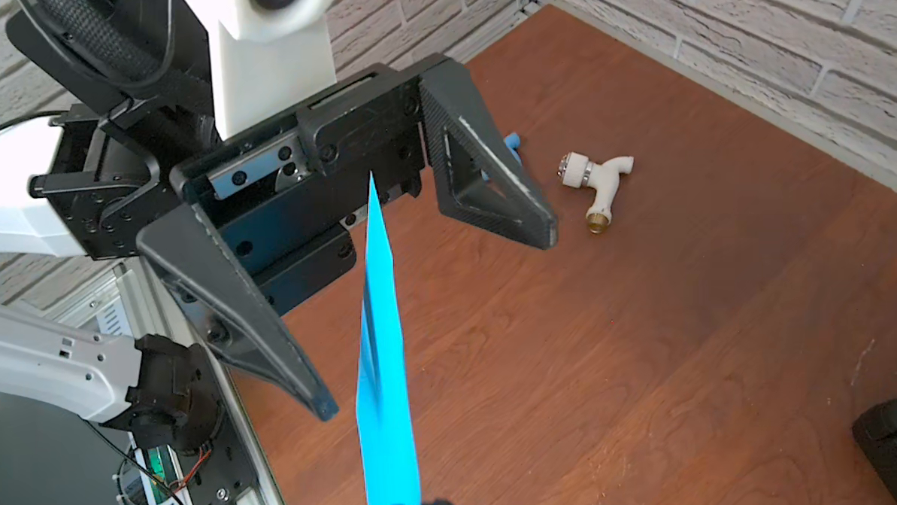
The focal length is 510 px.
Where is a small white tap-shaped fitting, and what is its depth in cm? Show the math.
Location: (578, 172)
Edge pixels: (558, 172), (613, 195)
Size in pixels = √((613 - 558)² + (195 - 172)²) = 60 px
Real size ≈ 7.1 cm
Depth = focal length × real size / size in pixels = 510 × 7.1 / 60 = 60.4 cm
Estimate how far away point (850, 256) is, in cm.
52.2
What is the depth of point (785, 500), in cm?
43.5
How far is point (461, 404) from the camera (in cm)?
53.9
